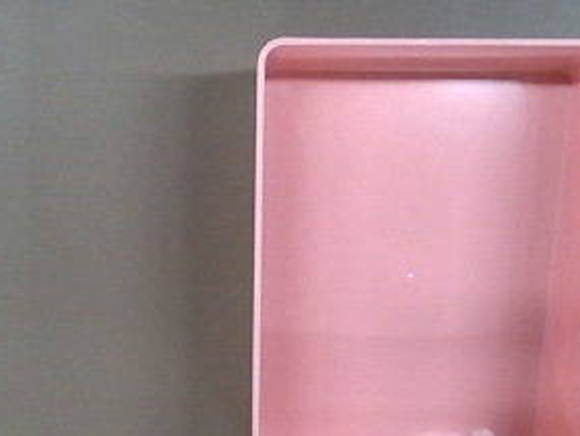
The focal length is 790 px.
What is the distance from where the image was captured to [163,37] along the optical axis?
56.0 cm

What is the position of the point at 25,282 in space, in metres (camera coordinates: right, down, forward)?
(-0.196, 0.047, 0.567)

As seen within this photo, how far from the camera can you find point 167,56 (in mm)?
562

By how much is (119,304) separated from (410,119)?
24.9cm

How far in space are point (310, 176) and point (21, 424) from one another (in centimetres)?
29.0

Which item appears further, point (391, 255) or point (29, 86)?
point (391, 255)

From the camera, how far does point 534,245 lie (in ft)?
1.981

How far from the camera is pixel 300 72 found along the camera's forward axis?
566 mm

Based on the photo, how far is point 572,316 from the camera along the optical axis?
0.582 m

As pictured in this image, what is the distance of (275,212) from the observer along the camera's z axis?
579 millimetres

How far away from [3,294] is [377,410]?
298mm

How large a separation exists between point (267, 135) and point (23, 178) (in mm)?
178

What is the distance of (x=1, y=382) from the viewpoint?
0.573 meters

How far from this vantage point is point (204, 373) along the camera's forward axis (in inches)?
23.21

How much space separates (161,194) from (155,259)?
4.8 centimetres

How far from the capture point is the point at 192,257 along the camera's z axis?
579 mm

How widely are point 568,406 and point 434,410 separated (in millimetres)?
96

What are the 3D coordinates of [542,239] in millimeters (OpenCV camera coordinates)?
(184, 18, 604)

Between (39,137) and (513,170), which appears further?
(513,170)

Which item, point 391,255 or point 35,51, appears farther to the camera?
point 391,255

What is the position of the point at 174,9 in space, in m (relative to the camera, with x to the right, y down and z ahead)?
(-0.081, -0.141, 0.559)
